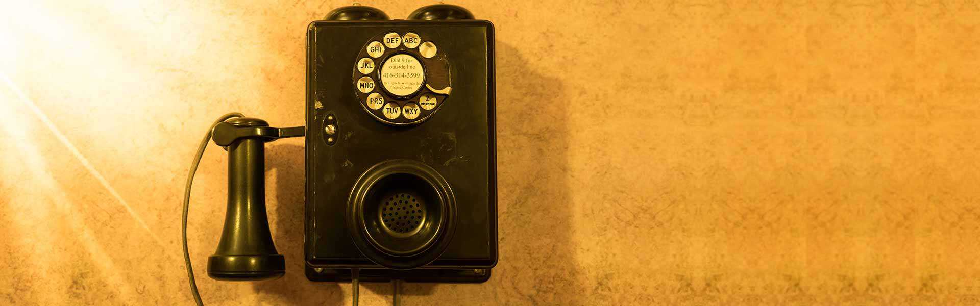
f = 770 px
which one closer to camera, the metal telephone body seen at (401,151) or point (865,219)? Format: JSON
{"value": "metal telephone body seen at (401,151)"}
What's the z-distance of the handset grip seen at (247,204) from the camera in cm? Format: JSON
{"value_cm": 68.8}
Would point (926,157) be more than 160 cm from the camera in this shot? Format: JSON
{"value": false}
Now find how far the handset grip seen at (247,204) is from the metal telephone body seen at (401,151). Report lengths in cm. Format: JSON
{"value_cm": 15.3}
